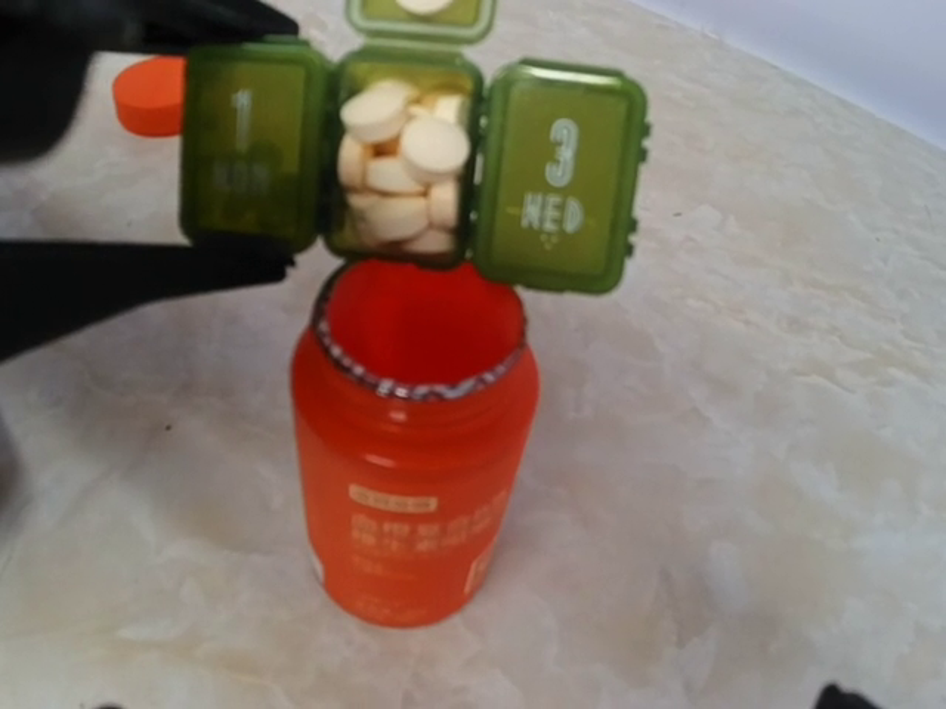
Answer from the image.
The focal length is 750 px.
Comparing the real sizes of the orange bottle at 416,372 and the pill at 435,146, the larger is the orange bottle.
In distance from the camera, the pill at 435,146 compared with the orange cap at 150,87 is closer.
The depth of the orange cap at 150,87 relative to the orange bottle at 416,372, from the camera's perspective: farther.
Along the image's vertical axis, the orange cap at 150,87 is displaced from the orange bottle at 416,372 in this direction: up.
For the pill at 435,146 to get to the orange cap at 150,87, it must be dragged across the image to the left.
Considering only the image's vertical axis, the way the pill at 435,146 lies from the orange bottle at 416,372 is up.
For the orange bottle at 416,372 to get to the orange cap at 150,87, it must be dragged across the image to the left.
